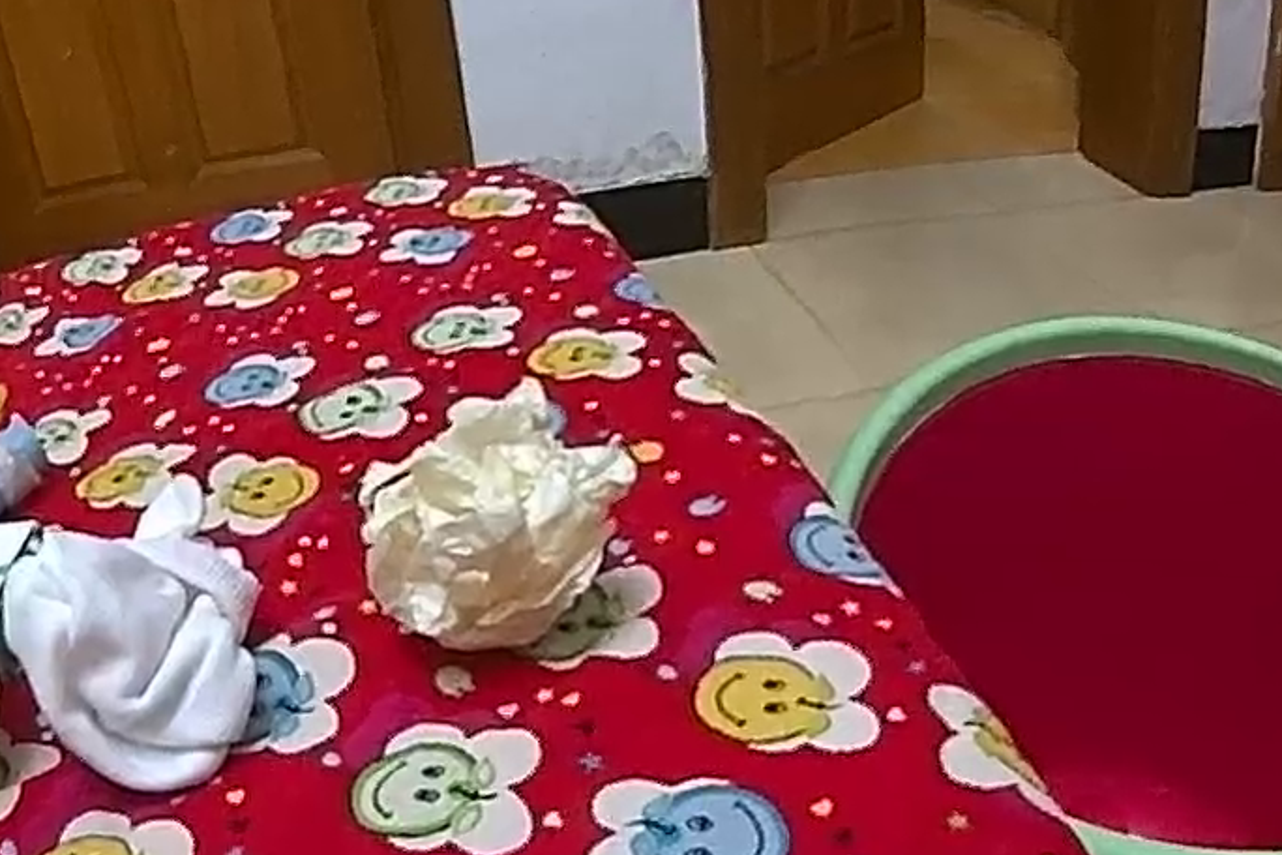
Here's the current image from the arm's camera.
At what distance from the camera does the separate paper ball appear, in centimeters? Just the number.
23.8
Find the true width of the separate paper ball. Answer in centimeters. Just the number.
5.3
